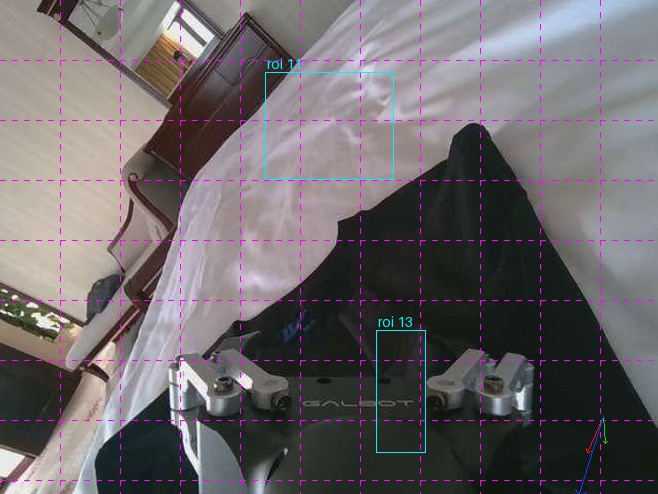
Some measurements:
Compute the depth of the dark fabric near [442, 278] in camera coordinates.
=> 0.27 m from the camera.
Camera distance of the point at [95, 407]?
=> Approximately 3.25 m.
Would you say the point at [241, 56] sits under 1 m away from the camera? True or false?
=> False
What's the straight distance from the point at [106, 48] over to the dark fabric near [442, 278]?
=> Estimated: 3.32 m.
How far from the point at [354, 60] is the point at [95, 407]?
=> It comes to 3.57 m.
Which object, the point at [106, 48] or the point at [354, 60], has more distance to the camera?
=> The point at [106, 48], I'd say.
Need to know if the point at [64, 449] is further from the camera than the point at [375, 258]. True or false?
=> True
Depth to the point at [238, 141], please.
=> That's 1.24 m.
